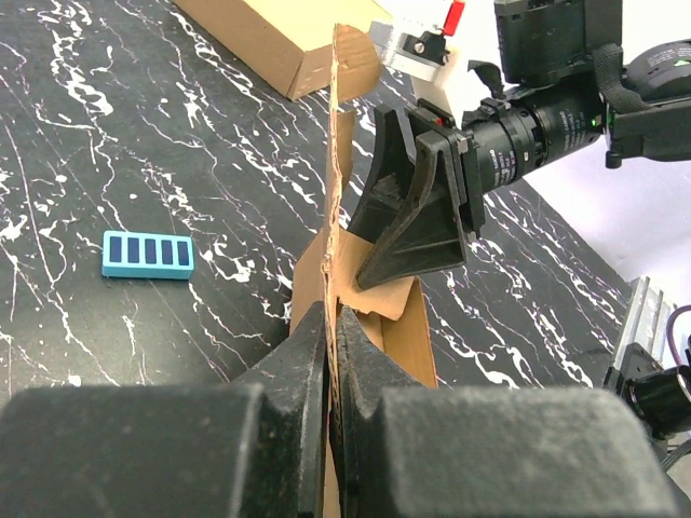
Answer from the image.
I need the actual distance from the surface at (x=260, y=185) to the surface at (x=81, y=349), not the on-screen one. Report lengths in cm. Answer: 20.8
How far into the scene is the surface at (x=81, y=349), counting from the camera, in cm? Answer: 25.1
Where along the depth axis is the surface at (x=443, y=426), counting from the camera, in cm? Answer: 3.1
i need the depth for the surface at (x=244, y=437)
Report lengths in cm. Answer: 3.3
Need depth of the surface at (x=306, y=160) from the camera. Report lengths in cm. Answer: 44.8
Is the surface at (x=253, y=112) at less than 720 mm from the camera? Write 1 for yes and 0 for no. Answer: 1
